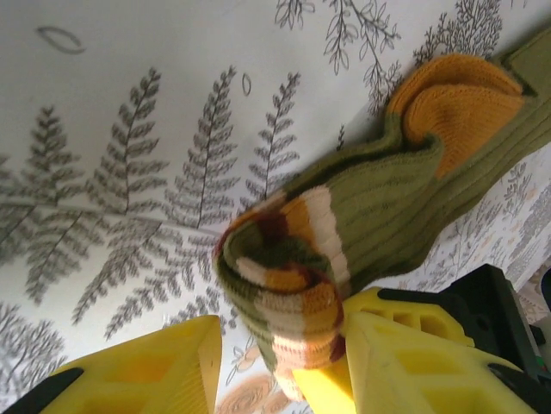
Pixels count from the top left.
> Could you check if the fern-print cloth seen at 153,118 is to the left or right of the argyle sock seen at 360,219 in this image?
left
> In which vertical direction within the image would the gripper move away from the argyle sock seen at 360,219?
down
> Depth relative to the camera, the fern-print cloth seen at 153,118 vs the argyle sock seen at 360,219: closer or farther?
closer
> Should the gripper move down or up in the image to line up with the fern-print cloth seen at 153,118?
up
